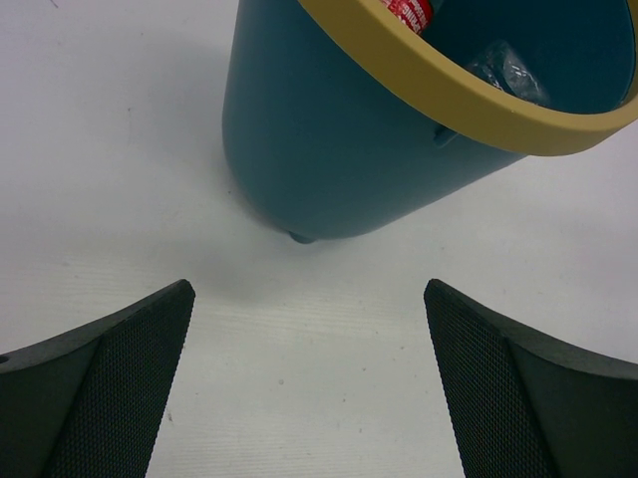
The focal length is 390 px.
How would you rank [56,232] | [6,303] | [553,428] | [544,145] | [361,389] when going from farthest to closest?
[361,389] > [56,232] > [6,303] > [544,145] > [553,428]

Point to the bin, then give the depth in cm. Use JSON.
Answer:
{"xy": [329, 129], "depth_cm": 20.7}

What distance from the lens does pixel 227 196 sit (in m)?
0.39

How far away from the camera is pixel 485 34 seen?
0.32 metres

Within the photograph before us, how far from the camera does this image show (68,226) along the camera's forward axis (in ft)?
1.08

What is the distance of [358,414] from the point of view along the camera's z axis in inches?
14.79

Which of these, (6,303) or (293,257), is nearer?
(6,303)

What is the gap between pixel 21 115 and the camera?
342 mm

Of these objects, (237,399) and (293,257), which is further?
(293,257)

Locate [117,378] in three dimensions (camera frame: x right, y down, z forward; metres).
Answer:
(-0.053, 0.035, 0.098)

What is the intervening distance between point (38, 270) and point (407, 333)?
0.35m

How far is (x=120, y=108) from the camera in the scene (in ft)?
1.23

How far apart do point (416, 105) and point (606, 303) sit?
564 millimetres

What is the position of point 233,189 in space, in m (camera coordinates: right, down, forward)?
(-0.093, -0.053, 0.394)

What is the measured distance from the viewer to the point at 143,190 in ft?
1.19

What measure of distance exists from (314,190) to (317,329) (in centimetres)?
16.7

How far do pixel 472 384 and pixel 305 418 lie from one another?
0.29 meters

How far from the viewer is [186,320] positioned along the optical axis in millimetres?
147
